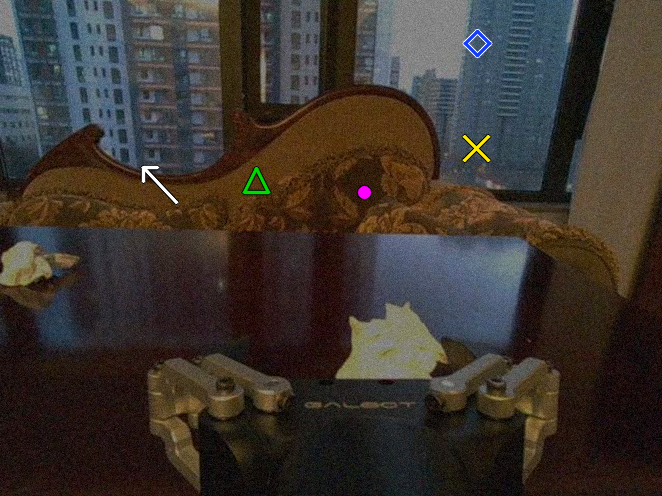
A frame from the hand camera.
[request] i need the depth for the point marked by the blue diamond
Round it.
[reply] approximately 2.1 metres
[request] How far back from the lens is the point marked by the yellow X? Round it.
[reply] approximately 2.2 metres
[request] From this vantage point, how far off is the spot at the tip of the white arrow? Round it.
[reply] approximately 2.1 metres
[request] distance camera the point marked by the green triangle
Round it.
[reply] approximately 1.5 metres
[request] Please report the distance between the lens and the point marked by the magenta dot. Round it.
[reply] approximately 1.3 metres
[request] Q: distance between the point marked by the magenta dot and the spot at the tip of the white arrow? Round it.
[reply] approximately 1.4 metres
